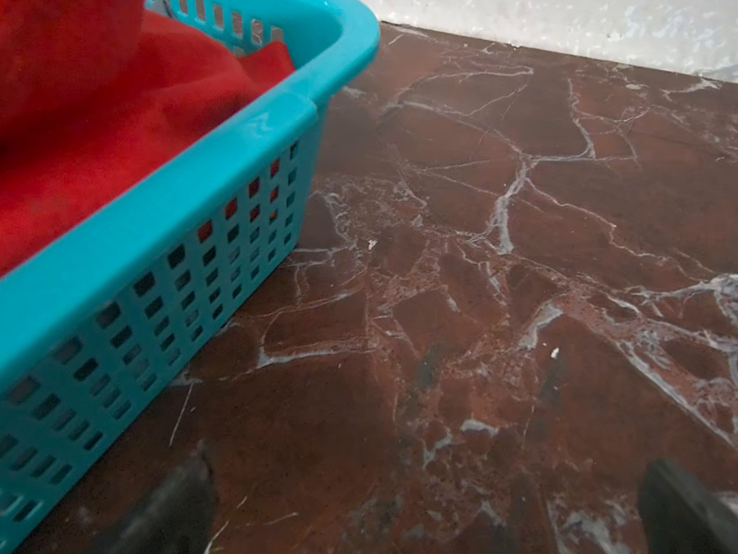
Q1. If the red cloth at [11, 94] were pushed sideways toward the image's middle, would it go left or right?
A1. right

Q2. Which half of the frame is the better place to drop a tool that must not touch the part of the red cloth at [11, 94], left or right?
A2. right

